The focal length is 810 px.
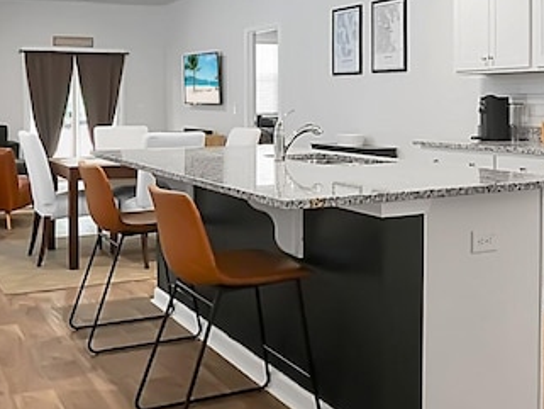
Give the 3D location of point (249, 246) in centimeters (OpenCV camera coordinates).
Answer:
(-10, 20, 381)

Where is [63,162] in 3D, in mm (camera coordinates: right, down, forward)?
(-1626, -334, 6296)

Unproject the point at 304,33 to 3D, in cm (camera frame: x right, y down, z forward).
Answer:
(32, -170, 789)

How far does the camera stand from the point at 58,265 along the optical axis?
5944 millimetres

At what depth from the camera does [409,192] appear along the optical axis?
2.58 metres

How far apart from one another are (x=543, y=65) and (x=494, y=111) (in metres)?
0.52

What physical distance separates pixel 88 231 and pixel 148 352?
12.7ft

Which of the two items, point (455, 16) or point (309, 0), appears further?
point (309, 0)

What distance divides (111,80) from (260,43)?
267 centimetres

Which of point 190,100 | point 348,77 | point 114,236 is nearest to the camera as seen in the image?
point 114,236

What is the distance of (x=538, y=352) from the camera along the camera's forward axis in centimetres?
305

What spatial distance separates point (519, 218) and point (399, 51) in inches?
145

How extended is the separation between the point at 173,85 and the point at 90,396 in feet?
28.3

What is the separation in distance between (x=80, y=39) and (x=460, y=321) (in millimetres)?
9379

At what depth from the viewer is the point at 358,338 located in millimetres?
2856

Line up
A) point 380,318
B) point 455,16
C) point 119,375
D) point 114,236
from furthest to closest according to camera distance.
1. point 455,16
2. point 114,236
3. point 119,375
4. point 380,318

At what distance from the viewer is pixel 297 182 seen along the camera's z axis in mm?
2908

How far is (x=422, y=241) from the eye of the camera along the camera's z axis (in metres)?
2.72

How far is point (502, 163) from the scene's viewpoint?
488 cm

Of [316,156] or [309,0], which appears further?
[309,0]

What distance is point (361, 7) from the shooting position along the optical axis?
687 cm

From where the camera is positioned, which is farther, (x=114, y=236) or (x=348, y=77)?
(x=348, y=77)

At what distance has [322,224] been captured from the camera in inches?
119
